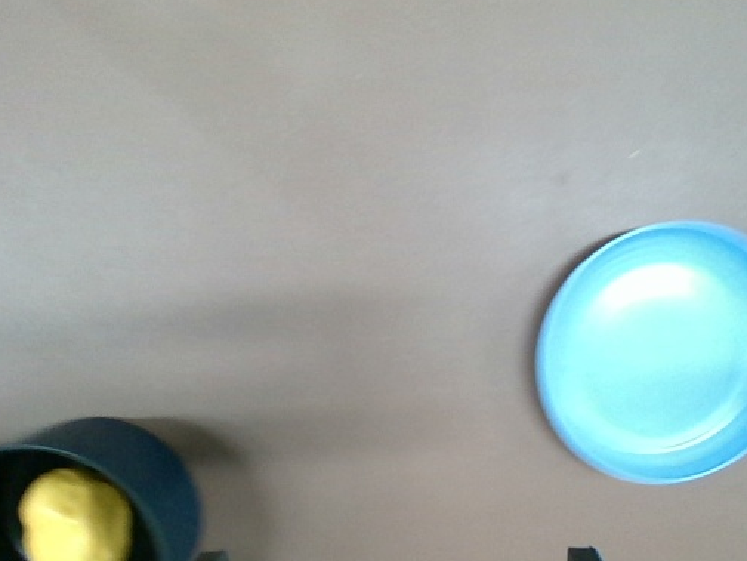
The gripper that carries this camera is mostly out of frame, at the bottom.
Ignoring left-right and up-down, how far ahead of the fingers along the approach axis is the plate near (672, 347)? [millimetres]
279mm

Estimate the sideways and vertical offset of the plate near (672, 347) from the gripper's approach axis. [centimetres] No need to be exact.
Right 19cm / up 3cm

